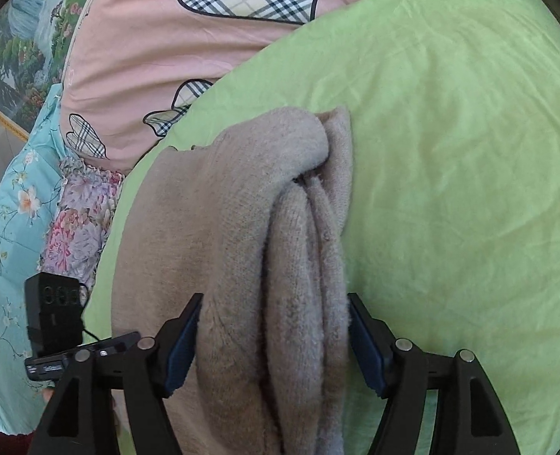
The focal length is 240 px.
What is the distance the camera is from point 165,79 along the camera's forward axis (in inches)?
11.86

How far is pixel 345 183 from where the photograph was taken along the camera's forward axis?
12.7cm

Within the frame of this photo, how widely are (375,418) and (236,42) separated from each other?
401 mm

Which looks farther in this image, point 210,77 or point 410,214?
point 210,77

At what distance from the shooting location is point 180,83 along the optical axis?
0.318m

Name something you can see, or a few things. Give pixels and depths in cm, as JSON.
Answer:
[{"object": "green sheet", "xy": [450, 174], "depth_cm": 9.0}, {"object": "pink quilt", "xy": [142, 59], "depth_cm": 25.9}, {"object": "garment", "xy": [238, 220], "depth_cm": 9.7}]

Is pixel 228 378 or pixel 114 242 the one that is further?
pixel 114 242

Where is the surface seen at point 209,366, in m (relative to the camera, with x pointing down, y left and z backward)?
(0.054, 0.027, -0.077)

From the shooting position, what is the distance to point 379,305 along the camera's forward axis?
0.094 m

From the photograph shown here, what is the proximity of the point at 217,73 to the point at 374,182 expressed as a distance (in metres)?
0.317

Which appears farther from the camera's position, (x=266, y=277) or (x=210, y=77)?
(x=210, y=77)

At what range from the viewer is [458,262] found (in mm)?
75

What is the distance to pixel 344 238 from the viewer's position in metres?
0.123

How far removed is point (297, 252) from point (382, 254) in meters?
0.044

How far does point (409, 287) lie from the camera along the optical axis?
3.45 inches

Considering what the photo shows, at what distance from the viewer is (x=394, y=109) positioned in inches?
4.89

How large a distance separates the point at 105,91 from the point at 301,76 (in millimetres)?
390

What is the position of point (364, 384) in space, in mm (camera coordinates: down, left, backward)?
(68, -38, -80)
